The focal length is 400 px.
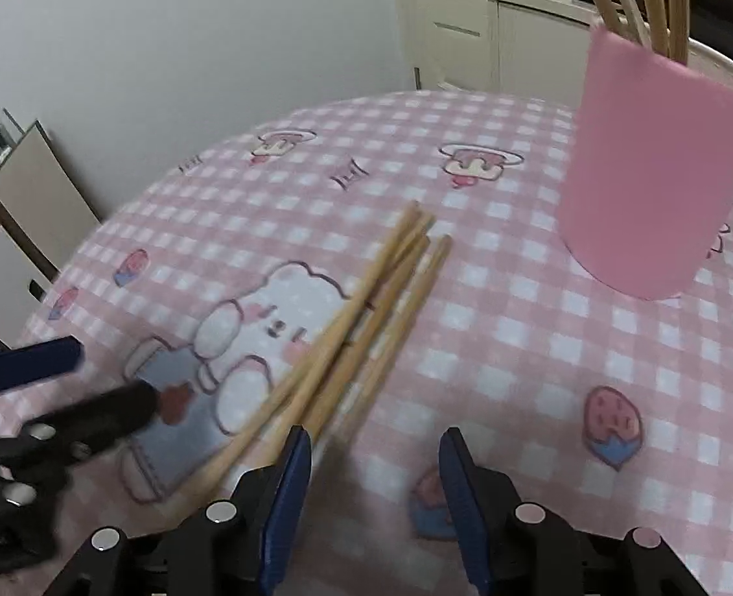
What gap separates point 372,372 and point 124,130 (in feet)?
4.89

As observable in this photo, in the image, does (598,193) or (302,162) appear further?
(302,162)

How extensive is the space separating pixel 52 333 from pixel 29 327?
0.138 ft

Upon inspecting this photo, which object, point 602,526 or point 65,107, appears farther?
point 65,107

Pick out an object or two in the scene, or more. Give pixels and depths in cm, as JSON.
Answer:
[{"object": "cup", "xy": [659, 168], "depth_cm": 11.0}, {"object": "cloth", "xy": [568, 409], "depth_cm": 13.1}]

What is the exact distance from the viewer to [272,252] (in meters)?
0.21

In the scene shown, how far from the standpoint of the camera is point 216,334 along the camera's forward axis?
0.18 m

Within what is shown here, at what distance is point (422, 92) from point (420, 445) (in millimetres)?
298

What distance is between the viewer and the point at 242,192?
25.6cm

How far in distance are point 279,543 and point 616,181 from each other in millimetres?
164

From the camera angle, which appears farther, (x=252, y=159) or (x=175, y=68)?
(x=175, y=68)

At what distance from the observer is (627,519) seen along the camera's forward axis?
0.329 feet

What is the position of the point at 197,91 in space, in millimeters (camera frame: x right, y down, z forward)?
(-608, -764, 1227)

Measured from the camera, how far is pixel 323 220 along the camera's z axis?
220 mm

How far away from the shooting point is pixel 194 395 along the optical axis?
0.531 feet

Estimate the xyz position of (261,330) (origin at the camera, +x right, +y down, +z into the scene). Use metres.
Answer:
(-0.048, 0.014, 0.178)

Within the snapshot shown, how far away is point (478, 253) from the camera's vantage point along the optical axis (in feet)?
0.61

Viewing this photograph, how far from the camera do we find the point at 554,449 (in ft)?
0.40
